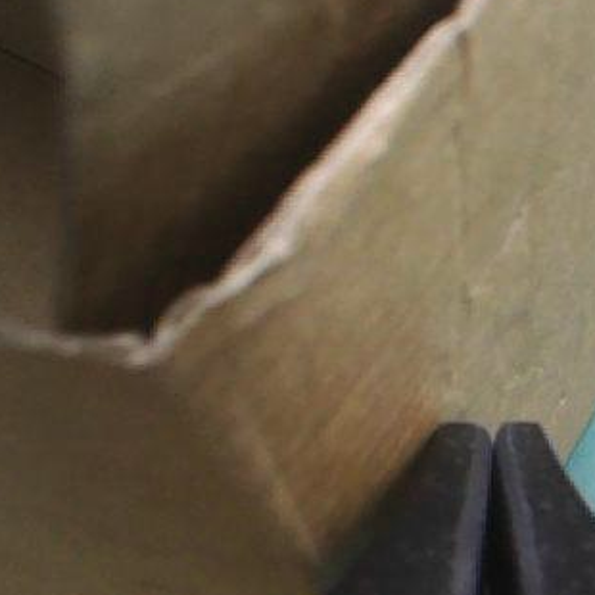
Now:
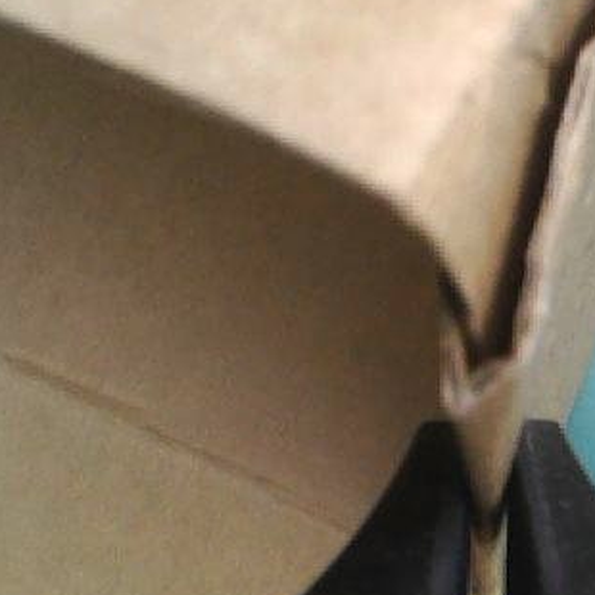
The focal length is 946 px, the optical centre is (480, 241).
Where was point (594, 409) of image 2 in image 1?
out of view
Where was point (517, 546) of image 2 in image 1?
on the gripper
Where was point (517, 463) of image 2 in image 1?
on the gripper
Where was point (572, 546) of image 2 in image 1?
on the gripper
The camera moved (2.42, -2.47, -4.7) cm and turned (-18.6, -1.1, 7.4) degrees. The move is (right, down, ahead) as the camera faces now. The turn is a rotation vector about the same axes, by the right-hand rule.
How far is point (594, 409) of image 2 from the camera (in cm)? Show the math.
Same point in image 1: out of view, so can't triangulate
Depth by eye ≈ 28.1 cm
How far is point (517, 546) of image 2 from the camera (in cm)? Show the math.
Same point in image 1: it moves with the camera, so can't triangulate
Depth by eye ≈ 9.6 cm
